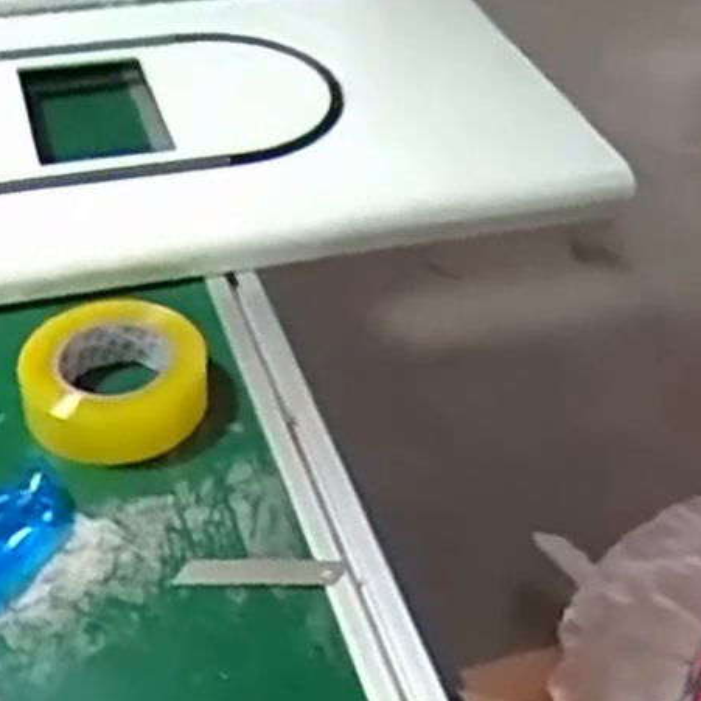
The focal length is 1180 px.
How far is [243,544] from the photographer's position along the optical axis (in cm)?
75.5

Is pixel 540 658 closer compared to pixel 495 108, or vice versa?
pixel 495 108

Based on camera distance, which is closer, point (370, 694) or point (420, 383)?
point (370, 694)

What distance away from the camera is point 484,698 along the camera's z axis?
4.708 ft

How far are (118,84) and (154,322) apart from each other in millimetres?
402

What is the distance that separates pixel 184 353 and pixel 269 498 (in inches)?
4.63

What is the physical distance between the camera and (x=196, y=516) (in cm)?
76.1

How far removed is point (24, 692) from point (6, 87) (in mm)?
655

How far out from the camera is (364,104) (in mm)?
1107

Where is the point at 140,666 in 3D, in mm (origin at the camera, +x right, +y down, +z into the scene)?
(-121, 181, 677)

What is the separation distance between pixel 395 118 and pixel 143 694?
623 mm

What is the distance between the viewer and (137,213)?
1108 millimetres

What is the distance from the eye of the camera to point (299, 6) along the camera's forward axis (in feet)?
3.768

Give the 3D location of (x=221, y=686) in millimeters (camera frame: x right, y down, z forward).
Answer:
(-73, 190, 670)

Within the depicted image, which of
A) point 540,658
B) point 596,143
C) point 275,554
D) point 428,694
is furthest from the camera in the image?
point 540,658

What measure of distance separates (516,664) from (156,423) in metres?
0.927

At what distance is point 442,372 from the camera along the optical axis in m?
2.232

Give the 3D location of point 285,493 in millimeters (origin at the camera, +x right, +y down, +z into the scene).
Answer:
(-44, 95, 789)

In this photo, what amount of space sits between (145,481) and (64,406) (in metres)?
0.074

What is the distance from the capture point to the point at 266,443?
81.5 cm

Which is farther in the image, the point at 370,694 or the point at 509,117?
the point at 509,117

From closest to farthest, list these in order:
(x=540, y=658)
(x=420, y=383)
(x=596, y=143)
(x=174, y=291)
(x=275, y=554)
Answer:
1. (x=275, y=554)
2. (x=174, y=291)
3. (x=596, y=143)
4. (x=540, y=658)
5. (x=420, y=383)

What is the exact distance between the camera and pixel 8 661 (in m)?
0.674
